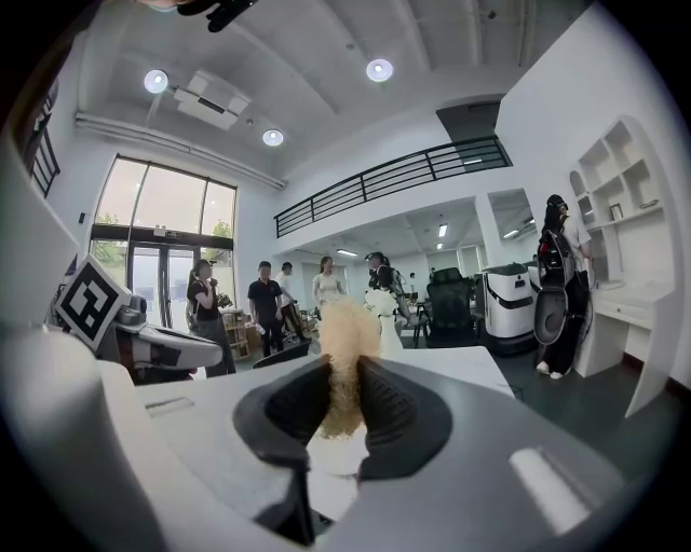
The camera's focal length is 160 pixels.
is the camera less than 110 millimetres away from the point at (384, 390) Yep
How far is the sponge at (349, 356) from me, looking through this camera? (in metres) 0.097
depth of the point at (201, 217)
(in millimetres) 3252
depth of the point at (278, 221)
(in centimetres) 484.8
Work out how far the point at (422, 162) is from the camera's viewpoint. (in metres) 2.783
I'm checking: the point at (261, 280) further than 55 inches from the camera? Yep
